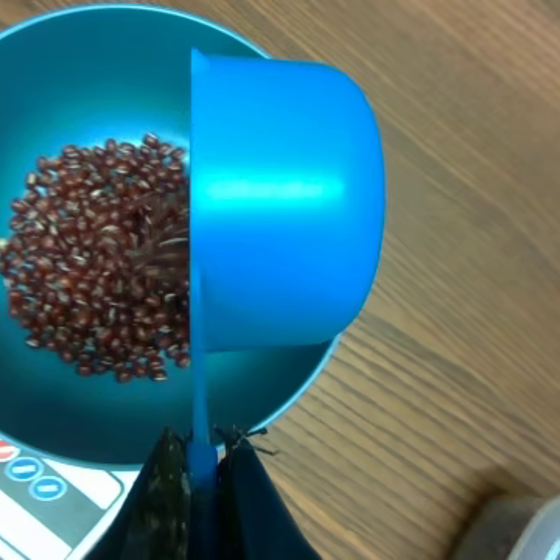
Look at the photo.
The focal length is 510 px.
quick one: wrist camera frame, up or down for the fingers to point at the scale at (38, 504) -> down
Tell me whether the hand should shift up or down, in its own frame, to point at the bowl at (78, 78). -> up
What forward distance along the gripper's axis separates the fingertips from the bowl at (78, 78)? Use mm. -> 157
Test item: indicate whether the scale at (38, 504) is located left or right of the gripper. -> left
